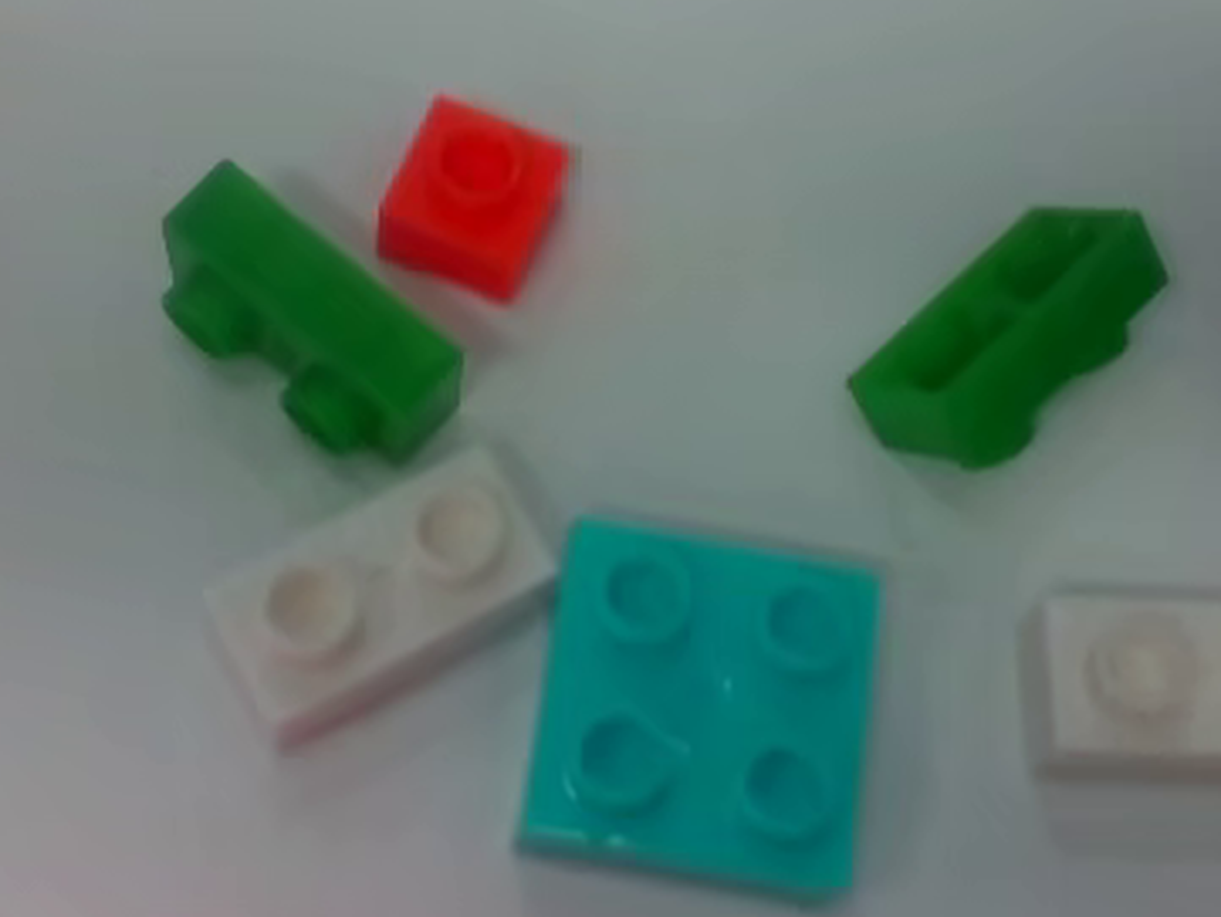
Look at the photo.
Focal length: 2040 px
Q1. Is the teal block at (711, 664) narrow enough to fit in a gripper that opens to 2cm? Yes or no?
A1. No

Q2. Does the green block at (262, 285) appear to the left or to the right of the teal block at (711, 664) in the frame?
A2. left

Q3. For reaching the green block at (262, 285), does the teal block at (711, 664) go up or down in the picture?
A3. up

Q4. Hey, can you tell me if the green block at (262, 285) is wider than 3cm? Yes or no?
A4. No

